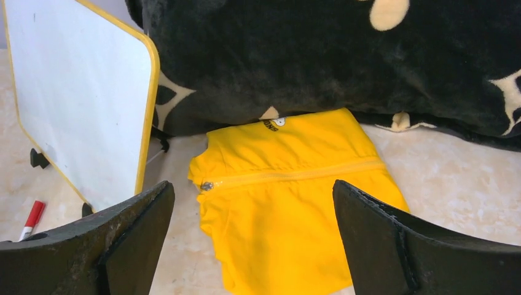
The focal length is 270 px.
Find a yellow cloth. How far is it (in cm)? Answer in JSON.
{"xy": [268, 168], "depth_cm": 36.4}
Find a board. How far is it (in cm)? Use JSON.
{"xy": [85, 59], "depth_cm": 29.2}
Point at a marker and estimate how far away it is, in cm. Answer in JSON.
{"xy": [33, 218], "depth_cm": 40.9}
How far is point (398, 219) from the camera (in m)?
0.091
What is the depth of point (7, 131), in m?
0.514
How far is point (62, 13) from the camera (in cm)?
29.3
